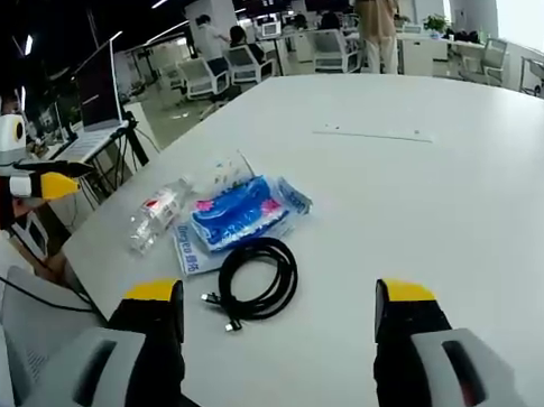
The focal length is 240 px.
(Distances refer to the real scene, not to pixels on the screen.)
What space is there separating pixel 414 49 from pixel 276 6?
2068 millimetres

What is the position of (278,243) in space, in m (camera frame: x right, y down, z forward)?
(0.009, 0.052, 0.301)

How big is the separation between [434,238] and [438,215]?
0.045m

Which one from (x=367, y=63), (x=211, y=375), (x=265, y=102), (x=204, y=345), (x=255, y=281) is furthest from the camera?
(x=367, y=63)

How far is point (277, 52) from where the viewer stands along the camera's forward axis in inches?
121.93

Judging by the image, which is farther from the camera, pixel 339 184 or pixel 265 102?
pixel 265 102

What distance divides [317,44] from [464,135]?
2461 mm

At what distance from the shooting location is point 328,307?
241mm

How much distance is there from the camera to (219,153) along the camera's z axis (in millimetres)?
570

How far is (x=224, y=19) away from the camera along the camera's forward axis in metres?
4.261

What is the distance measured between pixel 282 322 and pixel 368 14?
2.669m

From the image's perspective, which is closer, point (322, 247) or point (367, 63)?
point (322, 247)

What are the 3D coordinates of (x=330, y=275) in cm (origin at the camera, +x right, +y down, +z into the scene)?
(7.0, 8.8, 27.2)

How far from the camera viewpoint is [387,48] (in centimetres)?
189.3

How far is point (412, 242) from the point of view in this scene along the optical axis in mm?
270

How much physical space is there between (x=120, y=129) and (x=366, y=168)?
58.8cm

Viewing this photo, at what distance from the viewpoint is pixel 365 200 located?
0.348m

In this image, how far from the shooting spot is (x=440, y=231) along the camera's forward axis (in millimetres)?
266

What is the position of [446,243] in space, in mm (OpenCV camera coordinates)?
(230, 61, 249)

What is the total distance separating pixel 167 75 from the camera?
4.126 meters

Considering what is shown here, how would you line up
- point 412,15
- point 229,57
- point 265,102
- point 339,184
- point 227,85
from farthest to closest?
point 412,15 → point 227,85 → point 229,57 → point 265,102 → point 339,184

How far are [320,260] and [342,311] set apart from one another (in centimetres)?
7.6

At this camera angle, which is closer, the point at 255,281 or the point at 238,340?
the point at 238,340
